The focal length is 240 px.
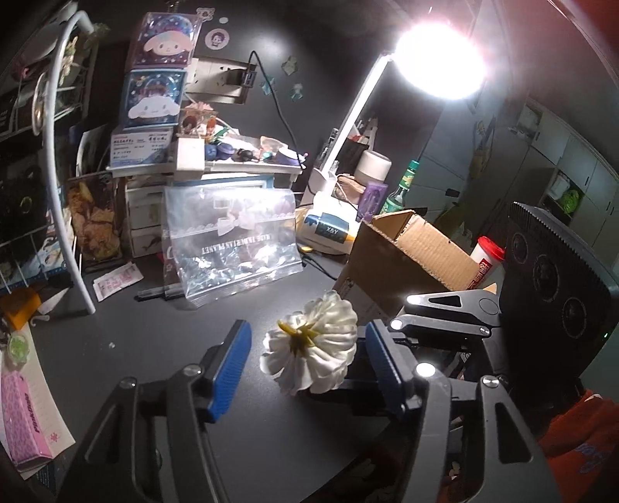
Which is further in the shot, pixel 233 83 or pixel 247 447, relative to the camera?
pixel 233 83

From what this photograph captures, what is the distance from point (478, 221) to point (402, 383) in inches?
112.06

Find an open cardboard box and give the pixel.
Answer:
(406, 252)

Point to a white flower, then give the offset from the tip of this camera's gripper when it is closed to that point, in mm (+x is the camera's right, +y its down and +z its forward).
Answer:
(313,344), offset (3, 7, -16)

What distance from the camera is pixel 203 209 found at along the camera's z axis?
31.4 cm

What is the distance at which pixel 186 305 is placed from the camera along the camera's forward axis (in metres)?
0.301

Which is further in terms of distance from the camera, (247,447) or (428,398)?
(247,447)

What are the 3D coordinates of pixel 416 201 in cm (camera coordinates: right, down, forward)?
(51.6, -28.6, 102.5)

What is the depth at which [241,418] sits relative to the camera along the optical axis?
0.703 feet

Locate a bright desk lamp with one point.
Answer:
(437, 58)

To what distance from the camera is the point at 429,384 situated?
0.070 meters

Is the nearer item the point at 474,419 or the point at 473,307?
the point at 474,419

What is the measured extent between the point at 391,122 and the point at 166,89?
626 millimetres

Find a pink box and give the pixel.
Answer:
(23, 418)

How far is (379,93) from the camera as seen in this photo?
1.902 ft

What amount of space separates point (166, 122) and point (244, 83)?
191 mm

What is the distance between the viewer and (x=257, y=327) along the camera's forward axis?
0.319m

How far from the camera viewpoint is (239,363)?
0.320ft

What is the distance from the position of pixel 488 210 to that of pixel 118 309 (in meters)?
2.944

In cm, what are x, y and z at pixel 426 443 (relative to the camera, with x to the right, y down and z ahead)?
(3.3, 5.2, 4.6)

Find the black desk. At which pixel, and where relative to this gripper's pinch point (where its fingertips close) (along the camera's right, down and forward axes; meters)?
(155, 341), offset (-0.194, 0.066, 0.113)

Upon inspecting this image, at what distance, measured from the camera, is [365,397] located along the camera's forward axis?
10.3cm

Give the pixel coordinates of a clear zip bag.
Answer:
(228, 248)
